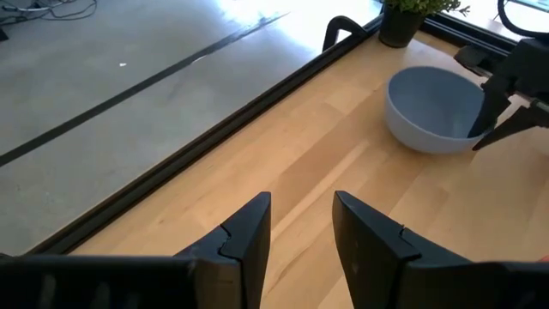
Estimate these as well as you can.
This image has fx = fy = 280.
### Distance the end effector must still advance to draw level with the blue bowl @ (x=432, y=108)? Measure in cm.
35.3cm

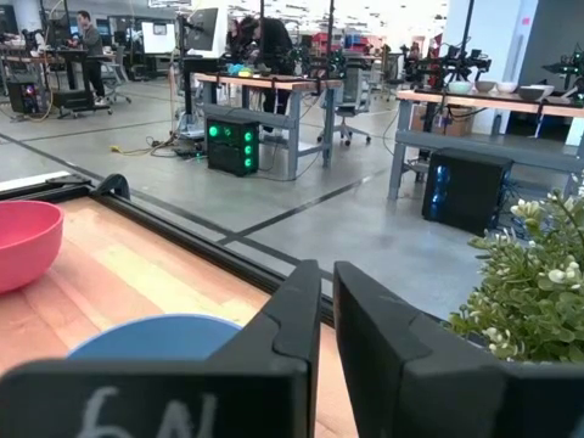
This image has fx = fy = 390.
### Distance the end effector must still advance to draw level with the blue bowl @ (x=156, y=335)? Measure in cm.
15.3cm

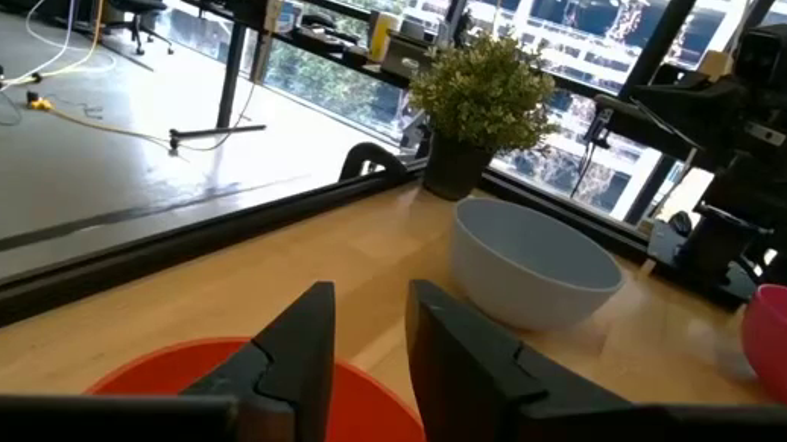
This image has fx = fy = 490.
### Distance the end effector must still advance to draw level with the red bowl @ (x=166, y=369)? Measure in cm.
7.2cm

